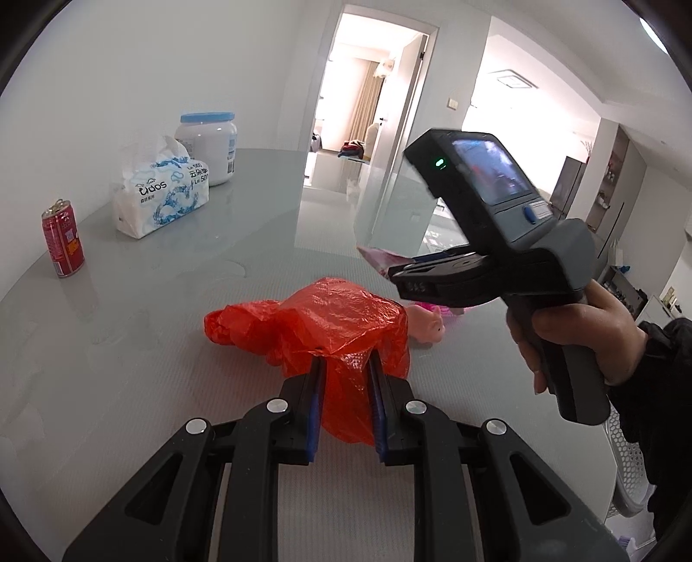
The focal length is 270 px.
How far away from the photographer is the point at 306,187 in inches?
22.64

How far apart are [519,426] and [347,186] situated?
0.63 metres

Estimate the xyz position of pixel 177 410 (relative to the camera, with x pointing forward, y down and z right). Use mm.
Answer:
(146, 87, -120)

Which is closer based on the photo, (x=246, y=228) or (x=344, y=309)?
(x=344, y=309)

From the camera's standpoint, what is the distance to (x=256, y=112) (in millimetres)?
1451

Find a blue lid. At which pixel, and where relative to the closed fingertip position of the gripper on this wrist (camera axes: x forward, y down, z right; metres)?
(207, 117), offset (0.262, -0.376, -0.275)

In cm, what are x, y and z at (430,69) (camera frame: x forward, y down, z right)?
(150.1, -175.9, 67.1)

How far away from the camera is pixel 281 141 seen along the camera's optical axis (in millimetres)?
1856

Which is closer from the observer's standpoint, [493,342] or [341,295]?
[341,295]

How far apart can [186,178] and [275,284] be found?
23.8cm

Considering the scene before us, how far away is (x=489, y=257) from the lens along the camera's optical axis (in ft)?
0.40

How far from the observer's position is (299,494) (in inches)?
4.98

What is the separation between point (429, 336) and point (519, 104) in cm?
599.1

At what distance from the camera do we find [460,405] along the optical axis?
0.670 feet

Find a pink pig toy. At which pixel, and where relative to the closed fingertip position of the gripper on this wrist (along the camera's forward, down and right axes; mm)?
[428,329], offset (114, 4, 79)

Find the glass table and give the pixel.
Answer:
(173, 303)

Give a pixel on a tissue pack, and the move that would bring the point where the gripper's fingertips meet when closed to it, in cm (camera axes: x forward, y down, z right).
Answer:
(160,190), offset (15.4, -17.2, -25.9)

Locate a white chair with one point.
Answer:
[627, 467]

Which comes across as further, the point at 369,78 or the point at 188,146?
the point at 369,78

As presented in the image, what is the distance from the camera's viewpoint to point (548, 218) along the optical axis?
0.12m

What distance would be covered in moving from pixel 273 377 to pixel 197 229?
0.27 metres

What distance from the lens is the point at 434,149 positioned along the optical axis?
0.13m

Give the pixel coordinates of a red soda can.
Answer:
(63, 238)
